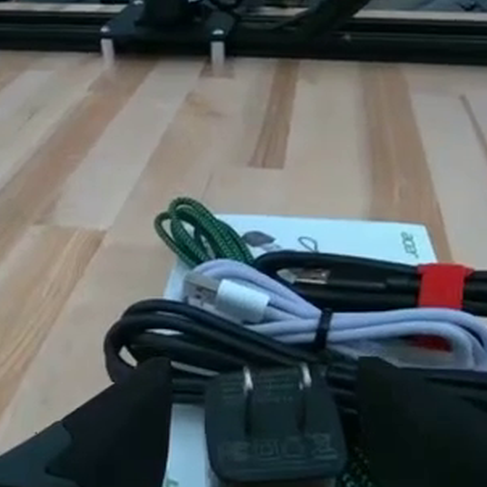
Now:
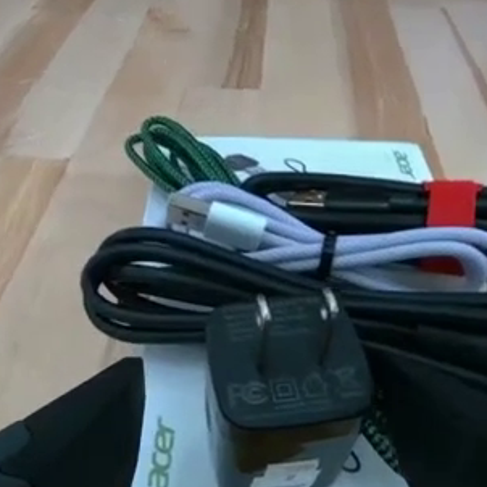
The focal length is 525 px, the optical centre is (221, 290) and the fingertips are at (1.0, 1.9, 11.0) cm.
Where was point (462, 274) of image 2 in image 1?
[449, 351]
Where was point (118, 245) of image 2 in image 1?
[137, 315]
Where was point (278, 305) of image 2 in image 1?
[268, 375]
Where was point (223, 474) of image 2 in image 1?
out of view
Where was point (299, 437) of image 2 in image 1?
out of view
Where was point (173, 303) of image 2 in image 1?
[184, 367]
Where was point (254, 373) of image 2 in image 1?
[242, 434]
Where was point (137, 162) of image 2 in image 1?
[164, 237]
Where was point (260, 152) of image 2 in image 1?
[277, 229]
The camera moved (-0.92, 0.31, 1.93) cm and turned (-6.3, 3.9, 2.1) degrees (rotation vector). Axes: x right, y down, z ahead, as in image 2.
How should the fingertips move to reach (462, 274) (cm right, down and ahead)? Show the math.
Match in image 1: (449, 351)
Lens distortion: small
With the camera's turn undone = (449, 351) rotated by (6.3, -3.9, -2.1) degrees = (407, 285)
Disparity in x = 407 - 462 = -55 px
Pixels from centre = 407 - 221 = 186 px
Depth = (focal length * move right - pixels from centre * move ahead) / disparity = (525 * (-0.92) - 186 * 1.93) / (-55) = (-483 - 358.98) / (-55) = -841.98 / (-55) = 15.3 cm
Right of the camera = (x - centre x) * depth / focal length = (462 - 221) * 15.3 / 525 = 7.0 cm
Down from the camera = (y - centre y) * depth / focal length = (274 - 290) * 15.3 / 525 = -0.5 cm
From the fingertips = (right, down, depth) - fingertips = (7.0, -0.5, 15.3) - (1.0, 1.9, 11.0) = (6.0, -2.4, 4.3) cm
Is that point where the fingertips would close? no
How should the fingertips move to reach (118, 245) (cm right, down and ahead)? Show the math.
Match in image 1: (137, 315)
Lens distortion: small
With the camera's turn undone = (137, 315) rotated by (6.3, -3.9, -2.1) degrees = (100, 261)
Disparity in x = 100 - 118 = -18 px
Pixels from centre = 100 - 221 = -121 px
Depth = (focal length * move right - pixels from centre * move ahead) / disparity = (525 * (-0.92) - (-121) * 1.93) / (-18) = (-483 - (-233.53)) / (-18) = -249.47 / (-18) = 13.9 cm
Right of the camera = (x - centre x) * depth / focal length = (118 - 221) * 13.9 / 525 = -2.7 cm
Down from the camera = (y - centre y) * depth / focal length = (245 - 290) * 13.9 / 525 = -1.2 cm
From the fingertips = (right, down, depth) - fingertips = (-2.7, -1.2, 13.9) - (1.0, 1.9, 11.0) = (-3.7, -3.1, 2.9) cm
Is that point where the fingertips would close? no
